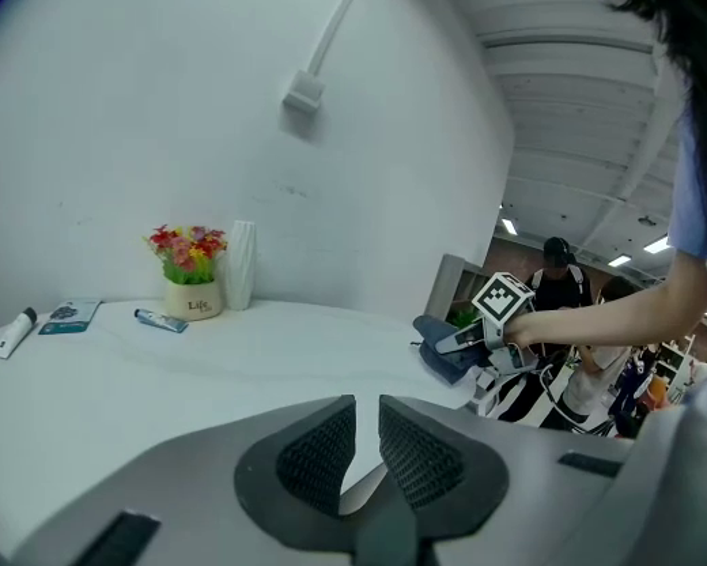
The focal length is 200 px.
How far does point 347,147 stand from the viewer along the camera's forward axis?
1.934 ft

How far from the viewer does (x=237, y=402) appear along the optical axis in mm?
238

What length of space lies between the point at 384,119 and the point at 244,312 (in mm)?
771

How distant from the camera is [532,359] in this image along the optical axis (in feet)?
0.85

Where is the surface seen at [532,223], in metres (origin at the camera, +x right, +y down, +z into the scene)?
(3.906, -1.371, 3.537)

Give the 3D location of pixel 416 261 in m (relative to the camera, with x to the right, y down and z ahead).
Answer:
(0.324, -0.110, 1.022)

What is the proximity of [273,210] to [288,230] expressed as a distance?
72mm

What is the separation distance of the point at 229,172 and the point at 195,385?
1.501 feet

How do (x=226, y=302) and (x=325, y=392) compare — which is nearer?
(x=325, y=392)

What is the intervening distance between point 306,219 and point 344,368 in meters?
0.43

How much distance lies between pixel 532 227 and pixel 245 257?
5.60 meters

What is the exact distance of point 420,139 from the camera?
76.2 centimetres

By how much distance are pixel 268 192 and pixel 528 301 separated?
24.31 inches

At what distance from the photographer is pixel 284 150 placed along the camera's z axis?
487mm

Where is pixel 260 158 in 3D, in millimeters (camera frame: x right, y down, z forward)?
(-237, -315, 458)

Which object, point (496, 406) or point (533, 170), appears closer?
point (496, 406)

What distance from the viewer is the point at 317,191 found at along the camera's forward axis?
586 millimetres

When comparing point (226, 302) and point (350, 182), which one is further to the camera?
point (350, 182)

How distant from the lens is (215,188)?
42.0cm

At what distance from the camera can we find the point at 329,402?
94 mm

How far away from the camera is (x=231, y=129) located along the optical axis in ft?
1.28

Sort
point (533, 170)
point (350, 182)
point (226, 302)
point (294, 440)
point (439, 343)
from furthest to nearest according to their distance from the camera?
point (533, 170)
point (350, 182)
point (226, 302)
point (439, 343)
point (294, 440)

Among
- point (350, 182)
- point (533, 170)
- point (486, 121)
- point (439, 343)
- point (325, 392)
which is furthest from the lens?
point (533, 170)
